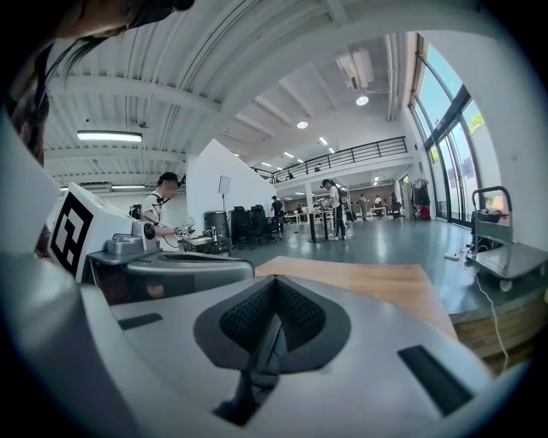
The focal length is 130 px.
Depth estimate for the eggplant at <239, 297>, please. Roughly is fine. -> No eggplant in view.
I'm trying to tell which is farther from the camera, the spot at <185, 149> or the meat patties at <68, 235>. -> Can't see any meat patties.
